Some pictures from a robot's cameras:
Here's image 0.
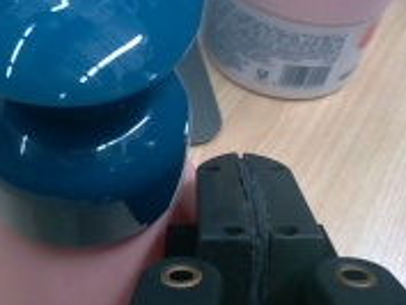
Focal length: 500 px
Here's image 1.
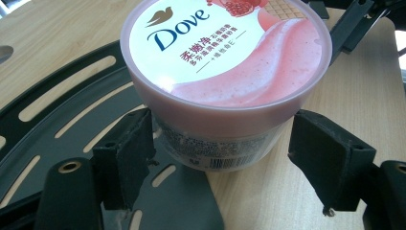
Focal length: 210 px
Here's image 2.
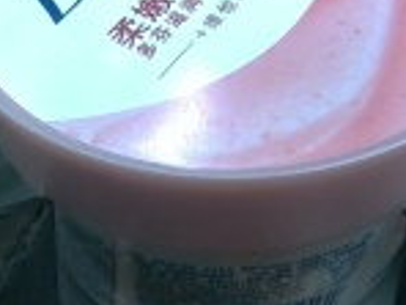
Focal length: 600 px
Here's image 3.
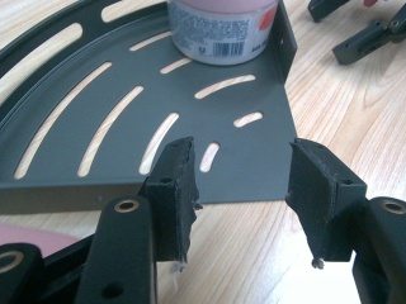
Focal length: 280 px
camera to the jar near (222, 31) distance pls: 20.7 cm.
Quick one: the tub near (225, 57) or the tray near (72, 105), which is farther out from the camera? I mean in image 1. The tray.
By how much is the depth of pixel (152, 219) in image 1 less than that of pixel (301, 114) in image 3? 5.3 cm.
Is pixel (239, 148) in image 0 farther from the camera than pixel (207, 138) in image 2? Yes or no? Yes.
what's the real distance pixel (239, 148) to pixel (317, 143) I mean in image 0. 4.1 cm.
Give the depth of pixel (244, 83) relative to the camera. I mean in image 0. 26.8 cm.
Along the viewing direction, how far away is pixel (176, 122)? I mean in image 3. 21.0 cm.
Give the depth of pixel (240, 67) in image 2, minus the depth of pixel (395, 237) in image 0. -14.1 cm.
